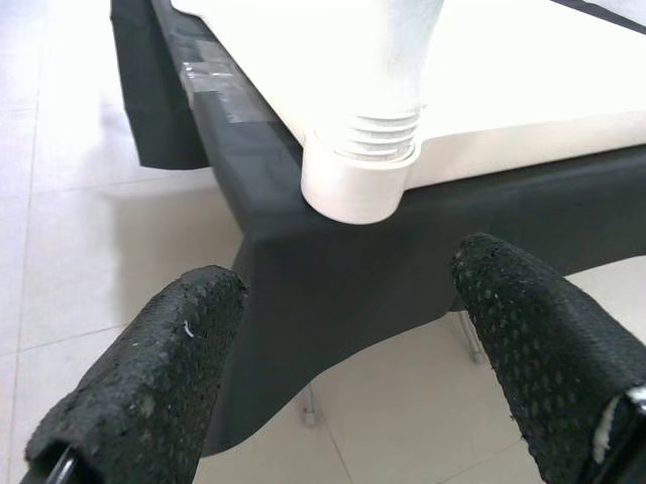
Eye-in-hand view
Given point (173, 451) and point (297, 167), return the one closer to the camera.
point (173, 451)
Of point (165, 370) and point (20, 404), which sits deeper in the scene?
point (20, 404)
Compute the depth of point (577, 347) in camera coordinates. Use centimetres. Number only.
6
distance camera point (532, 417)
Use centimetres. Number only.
7
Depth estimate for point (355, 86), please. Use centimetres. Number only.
18
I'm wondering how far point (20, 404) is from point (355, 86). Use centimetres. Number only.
90
